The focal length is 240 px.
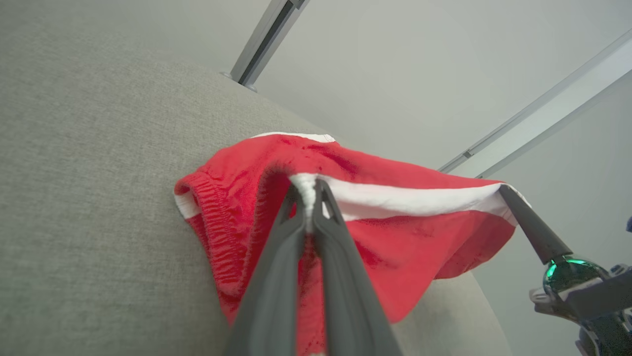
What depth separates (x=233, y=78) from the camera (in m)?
0.64

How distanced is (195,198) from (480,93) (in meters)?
1.04

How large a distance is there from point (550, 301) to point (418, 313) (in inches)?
5.17

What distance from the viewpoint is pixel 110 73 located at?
0.681 ft

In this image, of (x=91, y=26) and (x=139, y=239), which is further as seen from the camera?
(x=91, y=26)

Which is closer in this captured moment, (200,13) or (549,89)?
(200,13)

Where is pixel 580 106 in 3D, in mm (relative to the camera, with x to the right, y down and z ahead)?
(1104, -268, 939)

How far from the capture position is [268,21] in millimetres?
566

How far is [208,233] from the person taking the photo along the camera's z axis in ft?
0.53

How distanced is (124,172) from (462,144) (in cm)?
122.0

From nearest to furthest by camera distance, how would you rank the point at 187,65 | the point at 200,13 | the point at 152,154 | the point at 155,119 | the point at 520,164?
the point at 152,154
the point at 155,119
the point at 187,65
the point at 200,13
the point at 520,164

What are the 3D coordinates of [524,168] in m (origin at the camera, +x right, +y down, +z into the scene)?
(0.951, -0.012, 1.066)

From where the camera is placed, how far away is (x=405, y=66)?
2.405ft

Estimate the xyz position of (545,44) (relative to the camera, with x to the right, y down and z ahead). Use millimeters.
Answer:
(784, -430, 775)

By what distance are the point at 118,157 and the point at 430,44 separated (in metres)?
0.80

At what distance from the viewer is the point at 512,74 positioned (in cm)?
84.6

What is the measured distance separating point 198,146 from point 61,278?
131 millimetres

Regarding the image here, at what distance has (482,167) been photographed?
117.5 cm

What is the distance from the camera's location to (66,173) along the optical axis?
0.451 ft

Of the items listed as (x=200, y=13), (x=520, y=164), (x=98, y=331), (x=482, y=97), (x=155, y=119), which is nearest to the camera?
(x=98, y=331)

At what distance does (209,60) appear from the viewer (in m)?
0.59

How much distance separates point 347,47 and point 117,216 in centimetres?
66.2

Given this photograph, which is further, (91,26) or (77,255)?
(91,26)
